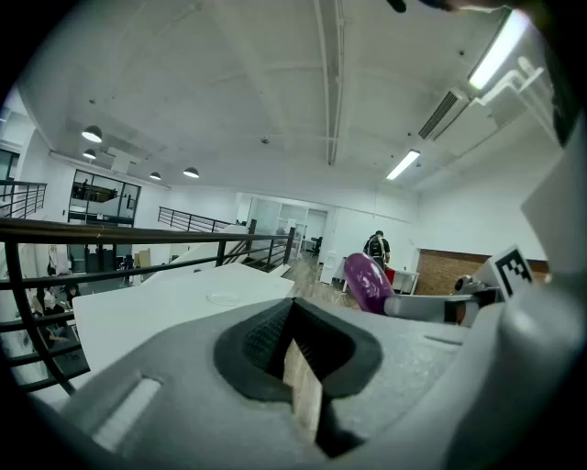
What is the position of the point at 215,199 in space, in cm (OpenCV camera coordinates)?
(-306.1, -132.7, 491.8)

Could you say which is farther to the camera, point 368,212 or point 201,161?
point 201,161

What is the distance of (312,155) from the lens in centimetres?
406.5

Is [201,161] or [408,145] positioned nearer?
[408,145]

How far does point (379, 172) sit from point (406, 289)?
12.820ft

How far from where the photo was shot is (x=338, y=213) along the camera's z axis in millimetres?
4112

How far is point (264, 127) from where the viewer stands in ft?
9.839

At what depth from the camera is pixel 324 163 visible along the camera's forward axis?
163.01 inches

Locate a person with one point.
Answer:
(375,245)

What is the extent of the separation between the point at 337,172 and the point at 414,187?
2.724 metres

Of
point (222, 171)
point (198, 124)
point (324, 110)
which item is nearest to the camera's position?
point (324, 110)

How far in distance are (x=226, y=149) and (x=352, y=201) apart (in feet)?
15.258

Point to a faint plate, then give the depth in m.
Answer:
(224,296), 0.671 m

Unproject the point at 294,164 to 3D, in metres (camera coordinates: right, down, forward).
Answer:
(0.020, -2.250, 4.246)

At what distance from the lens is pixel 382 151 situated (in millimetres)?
2912

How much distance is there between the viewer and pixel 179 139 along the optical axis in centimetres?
324.4

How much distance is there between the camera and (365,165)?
380.5cm

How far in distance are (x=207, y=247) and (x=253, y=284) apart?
229.7cm

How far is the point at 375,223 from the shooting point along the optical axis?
3907 millimetres
